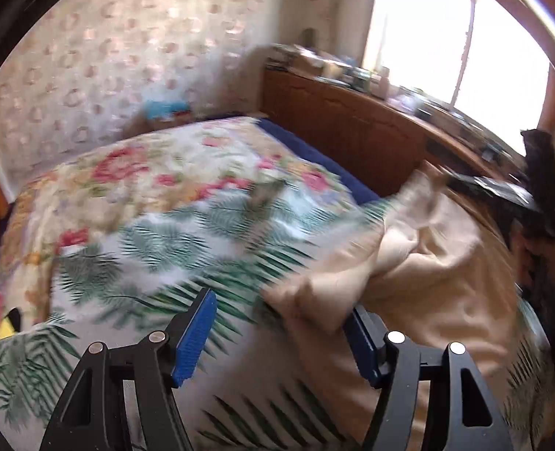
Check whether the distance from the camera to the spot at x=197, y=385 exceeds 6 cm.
yep

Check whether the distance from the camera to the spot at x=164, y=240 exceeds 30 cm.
yep

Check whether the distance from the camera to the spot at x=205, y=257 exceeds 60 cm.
nope

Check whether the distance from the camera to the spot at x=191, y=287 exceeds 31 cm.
nope

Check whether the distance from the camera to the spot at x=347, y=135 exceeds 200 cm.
nope

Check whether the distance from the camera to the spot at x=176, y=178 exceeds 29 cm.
yep

